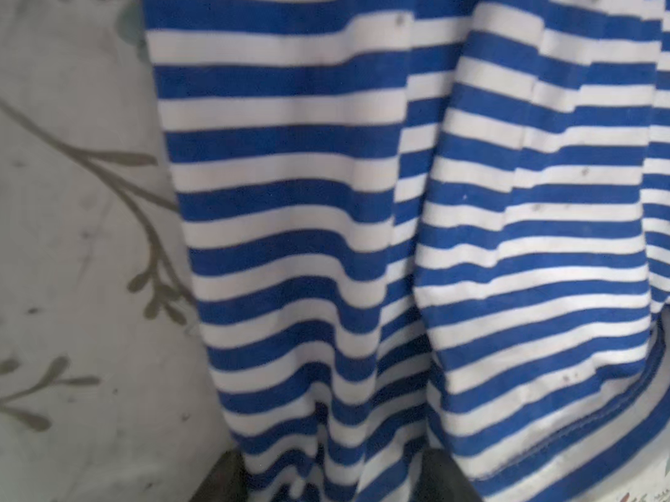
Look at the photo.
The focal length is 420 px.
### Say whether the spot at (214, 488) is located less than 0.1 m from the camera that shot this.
Yes.

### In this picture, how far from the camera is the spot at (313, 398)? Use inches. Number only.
3.5

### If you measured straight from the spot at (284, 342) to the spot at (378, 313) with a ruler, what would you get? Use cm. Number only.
1.9

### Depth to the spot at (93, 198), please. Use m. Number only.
0.070

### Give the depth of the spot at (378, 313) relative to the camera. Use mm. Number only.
77

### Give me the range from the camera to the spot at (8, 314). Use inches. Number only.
2.8

